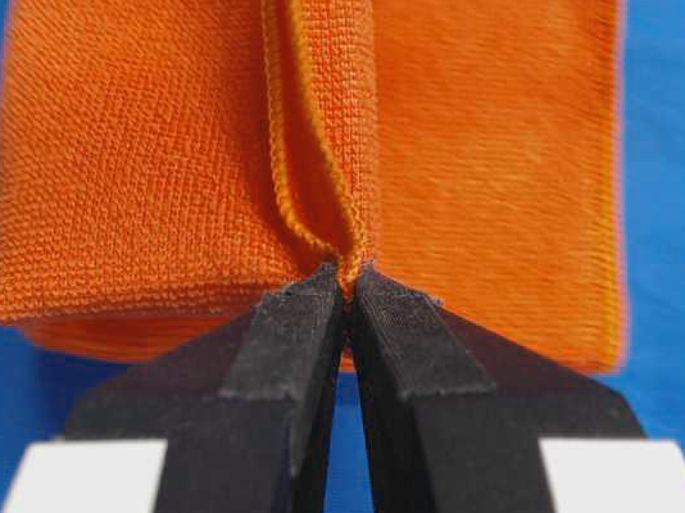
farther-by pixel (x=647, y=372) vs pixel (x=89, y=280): 4.1 centimeters
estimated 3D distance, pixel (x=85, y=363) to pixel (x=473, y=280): 10.1 centimeters
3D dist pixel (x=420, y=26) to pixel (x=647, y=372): 10.7 centimeters
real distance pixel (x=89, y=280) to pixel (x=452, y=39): 11.4 centimeters
